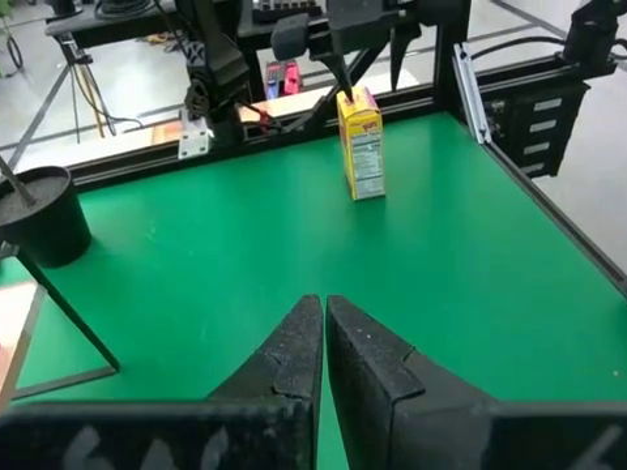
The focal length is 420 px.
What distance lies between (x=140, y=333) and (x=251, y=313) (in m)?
0.13

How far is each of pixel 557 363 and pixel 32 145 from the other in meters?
3.14

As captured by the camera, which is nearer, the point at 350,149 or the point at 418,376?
the point at 418,376

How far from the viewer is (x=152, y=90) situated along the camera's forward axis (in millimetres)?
3075

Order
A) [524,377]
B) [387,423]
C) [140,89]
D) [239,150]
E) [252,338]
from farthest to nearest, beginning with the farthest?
[140,89] → [239,150] → [252,338] → [524,377] → [387,423]

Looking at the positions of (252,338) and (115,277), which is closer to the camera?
(252,338)

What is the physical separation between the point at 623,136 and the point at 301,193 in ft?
6.76

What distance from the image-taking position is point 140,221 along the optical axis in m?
0.60

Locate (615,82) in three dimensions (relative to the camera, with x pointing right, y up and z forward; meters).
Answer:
(1.620, 0.818, 2.379)

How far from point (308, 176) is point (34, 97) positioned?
3575 mm

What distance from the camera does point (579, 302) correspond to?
1.383 ft

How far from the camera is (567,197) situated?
1.78 m

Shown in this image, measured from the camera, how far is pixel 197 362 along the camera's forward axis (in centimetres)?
41.8

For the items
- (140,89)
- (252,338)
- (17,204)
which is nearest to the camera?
(252,338)

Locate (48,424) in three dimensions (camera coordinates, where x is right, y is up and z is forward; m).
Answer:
(-0.022, -0.016, 0.034)

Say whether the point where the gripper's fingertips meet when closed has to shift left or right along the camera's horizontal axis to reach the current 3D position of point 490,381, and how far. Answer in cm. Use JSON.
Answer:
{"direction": "right", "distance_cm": 14.9}

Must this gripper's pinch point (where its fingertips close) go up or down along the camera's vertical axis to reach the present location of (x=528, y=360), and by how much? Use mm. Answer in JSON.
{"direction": "down", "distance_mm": 91}

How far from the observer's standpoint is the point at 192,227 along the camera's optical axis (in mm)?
575

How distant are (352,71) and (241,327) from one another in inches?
15.93

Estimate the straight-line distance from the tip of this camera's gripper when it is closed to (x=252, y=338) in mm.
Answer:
340

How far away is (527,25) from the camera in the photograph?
3095 millimetres

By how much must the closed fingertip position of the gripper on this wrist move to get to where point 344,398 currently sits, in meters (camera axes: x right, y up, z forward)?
(0.004, -0.012, -0.026)

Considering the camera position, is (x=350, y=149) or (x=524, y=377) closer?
(x=524, y=377)

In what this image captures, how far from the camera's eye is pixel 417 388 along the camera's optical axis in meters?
0.06

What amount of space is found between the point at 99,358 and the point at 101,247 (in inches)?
7.33

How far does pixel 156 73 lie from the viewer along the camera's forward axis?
3297 mm

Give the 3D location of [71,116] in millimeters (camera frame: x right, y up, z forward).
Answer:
(-1723, 841, 2883)
